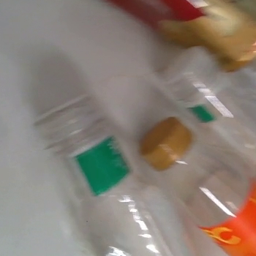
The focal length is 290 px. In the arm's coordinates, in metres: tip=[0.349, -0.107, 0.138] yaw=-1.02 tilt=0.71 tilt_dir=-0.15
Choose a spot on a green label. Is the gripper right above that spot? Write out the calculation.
Green label: at (104, 165)
Where the gripper would land: (46, 184)
Gap right in the image ≈ 0.023 m
Gap up in the image ≈ 0.014 m
Image right, in the arm's axes = (cos(yaw), sin(yaw)) = (cos(-1.02), sin(-1.02)) = (0.523, -0.852)
Image up, in the arm's axes = (-sin(yaw), cos(yaw)) = (0.852, 0.523)
Move = gap right × image right + gap up × image up = 0.023 × (0.523, -0.852) + 0.014 × (0.852, 0.523) = (0.024, -0.012) m
Goal = tip + move = (0.349, -0.107) + (0.024, -0.012) = (0.373, -0.119) m
Distance to move = √(0.024² + (-0.012)²) = 0.027 m
Lined up (within 0.02 m)? 0.027 ≥ 0.02, so no
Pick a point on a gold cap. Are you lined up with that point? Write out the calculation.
Gold cap: at (165, 143)
Where the gripper would land: (46, 184)
Gap right in the image ≈ 0.071 m
Gap up in the image ≈ 0.027 m
Image right, in the arm's axes = (cos(yaw), sin(yaw)) = (cos(-1.02), sin(-1.02)) = (0.523, -0.852)
Image up, in the arm's axes = (-sin(yaw), cos(yaw)) = (0.852, 0.523)
Move = gap right × image right + gap up × image up = 0.071 × (0.523, -0.852) + 0.027 × (0.852, 0.523) = (0.060, -0.046) m
Goal = tip + move = (0.349, -0.107) + (0.060, -0.046) = (0.409, -0.153) m
Distance to move = √(0.060² + (-0.046)²) = 0.076 m
Lined up (within 0.02 m)? 0.076 ≥ 0.02, so no
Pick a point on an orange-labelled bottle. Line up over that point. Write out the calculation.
Orange-labelled bottle: at (243, 231)
Where the gripper would land: (46, 184)
Gap right in the image ≈ 0.127 m
Gap up in the image ≈ -0.037 m
Image right, in the arm's axes = (cos(yaw), sin(yaw)) = (cos(-1.02), sin(-1.02)) = (0.523, -0.852)
Image up, in the arm's axes = (-sin(yaw), cos(yaw)) = (0.852, 0.523)
Move = gap right × image right + gap up × image up = 0.127 × (0.523, -0.852) + (-0.037) × (0.852, 0.523) = (0.035, -0.128) m
Goal = tip + move = (0.349, -0.107) + (0.035, -0.128) = (0.384, -0.235) m
Distance to move = √(0.035² + (-0.128)²) = 0.133 m
Lined up before moving (within 0.02 m)? 0.133 ≥ 0.02, so no
